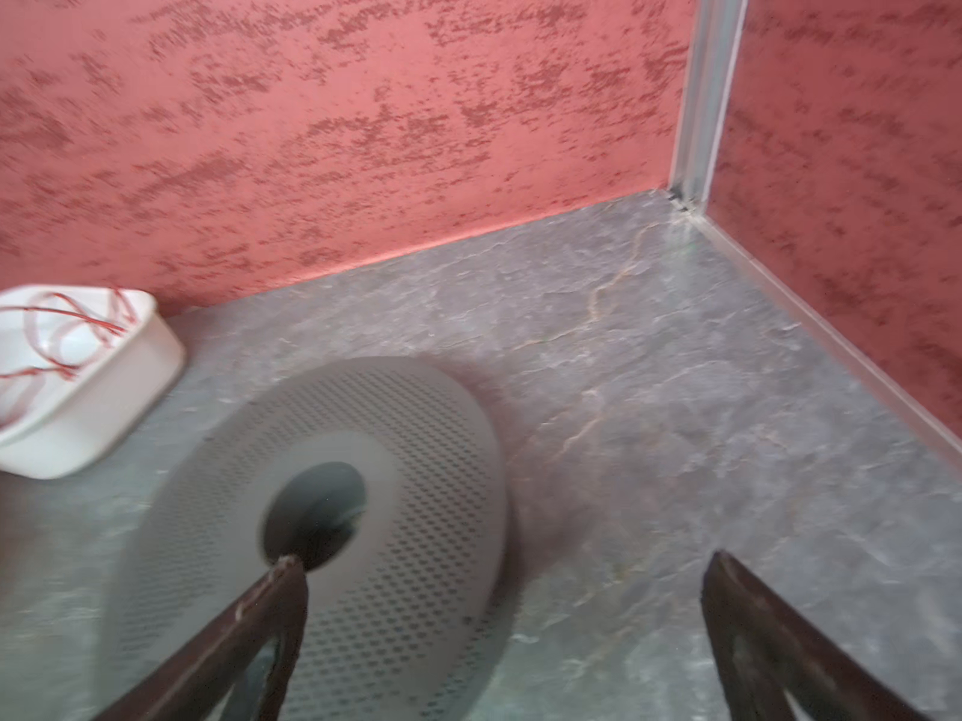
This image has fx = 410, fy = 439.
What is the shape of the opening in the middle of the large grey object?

Round.

For this image, determine the depth of the spool at <327, 498>. Report lengths in meters.

0.238 meters.

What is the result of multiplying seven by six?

Forty-two.

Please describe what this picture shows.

A grey, disc-like object with a central hole and a white container holding red strands rest on a grey marbled surface bordered by mottled red panels, with two dark gripper fingers at the lower edge.

In order to align with the spool at <327, 498>, should the arm translate left or right?

Left.

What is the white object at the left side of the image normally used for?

It is normally used for holding or storing items.

